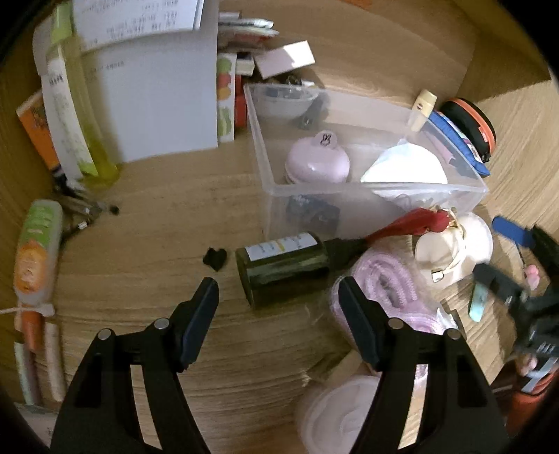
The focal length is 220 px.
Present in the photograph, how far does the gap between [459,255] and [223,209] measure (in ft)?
0.676

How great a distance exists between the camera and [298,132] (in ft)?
0.839

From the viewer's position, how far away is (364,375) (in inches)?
3.74

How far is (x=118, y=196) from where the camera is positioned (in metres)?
0.175

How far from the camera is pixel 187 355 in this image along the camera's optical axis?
2.48 inches

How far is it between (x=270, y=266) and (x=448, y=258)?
0.461ft

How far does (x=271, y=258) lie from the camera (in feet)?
0.390

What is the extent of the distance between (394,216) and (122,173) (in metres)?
0.284

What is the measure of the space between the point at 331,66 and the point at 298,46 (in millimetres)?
113

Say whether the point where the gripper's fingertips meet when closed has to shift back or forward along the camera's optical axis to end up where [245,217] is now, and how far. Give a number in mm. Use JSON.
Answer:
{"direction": "forward", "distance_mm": 51}

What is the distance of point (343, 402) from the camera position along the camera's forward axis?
8.5 centimetres

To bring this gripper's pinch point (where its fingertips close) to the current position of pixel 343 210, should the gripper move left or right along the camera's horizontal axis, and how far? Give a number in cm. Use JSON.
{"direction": "right", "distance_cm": 4.3}

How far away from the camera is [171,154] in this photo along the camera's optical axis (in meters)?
0.217

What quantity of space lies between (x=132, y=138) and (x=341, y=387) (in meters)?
0.289

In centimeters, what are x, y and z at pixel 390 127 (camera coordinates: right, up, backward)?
(16.2, 14.4, -26.1)

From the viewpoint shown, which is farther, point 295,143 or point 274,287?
point 295,143

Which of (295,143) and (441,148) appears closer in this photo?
(295,143)

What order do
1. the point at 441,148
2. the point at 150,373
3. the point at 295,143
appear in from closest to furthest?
the point at 150,373 < the point at 295,143 < the point at 441,148

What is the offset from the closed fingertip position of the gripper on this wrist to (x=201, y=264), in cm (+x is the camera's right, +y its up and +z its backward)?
(-5.9, 0.6, -2.2)

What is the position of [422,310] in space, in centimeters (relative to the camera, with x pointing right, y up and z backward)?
(10.6, -6.3, -12.5)

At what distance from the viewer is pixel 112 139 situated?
17.2cm

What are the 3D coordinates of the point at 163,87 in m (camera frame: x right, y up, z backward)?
(-0.113, 0.134, -0.154)

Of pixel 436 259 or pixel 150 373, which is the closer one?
pixel 150 373

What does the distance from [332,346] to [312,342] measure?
0.049 ft

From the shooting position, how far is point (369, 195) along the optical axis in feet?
0.414

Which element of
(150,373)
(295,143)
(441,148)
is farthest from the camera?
(441,148)

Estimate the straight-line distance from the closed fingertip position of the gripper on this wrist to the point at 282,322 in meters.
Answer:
0.032
